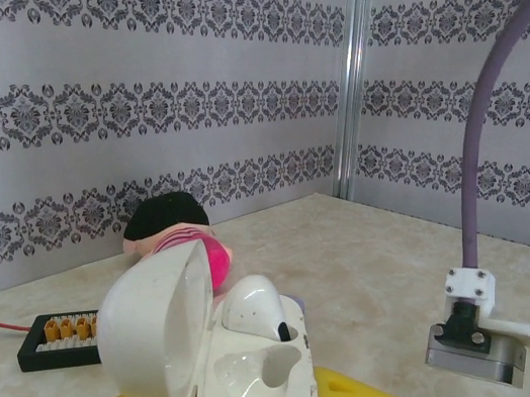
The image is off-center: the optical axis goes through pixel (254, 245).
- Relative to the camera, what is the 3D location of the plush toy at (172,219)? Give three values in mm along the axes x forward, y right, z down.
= (520, -107, -34)
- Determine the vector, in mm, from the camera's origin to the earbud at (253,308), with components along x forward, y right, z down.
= (83, 0, 13)
